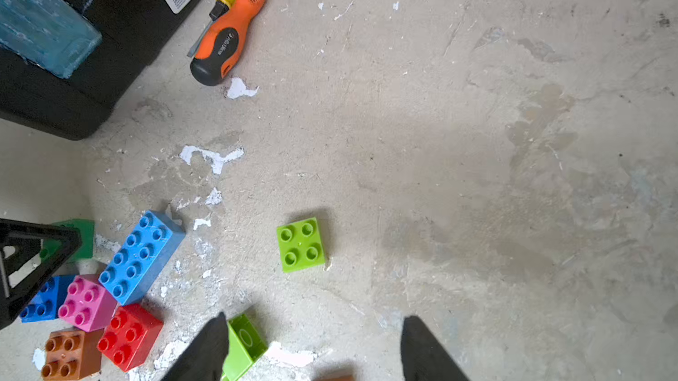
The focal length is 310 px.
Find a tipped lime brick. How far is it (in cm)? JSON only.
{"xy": [245, 346], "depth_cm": 20.5}
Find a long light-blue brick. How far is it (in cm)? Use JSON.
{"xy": [141, 255], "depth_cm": 24.0}
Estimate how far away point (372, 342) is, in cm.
21.8
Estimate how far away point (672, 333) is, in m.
0.191
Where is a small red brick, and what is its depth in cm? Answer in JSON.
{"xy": [129, 335], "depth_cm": 22.8}
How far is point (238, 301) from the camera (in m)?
0.241
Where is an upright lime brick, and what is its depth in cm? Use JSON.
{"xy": [300, 244], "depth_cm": 22.6}
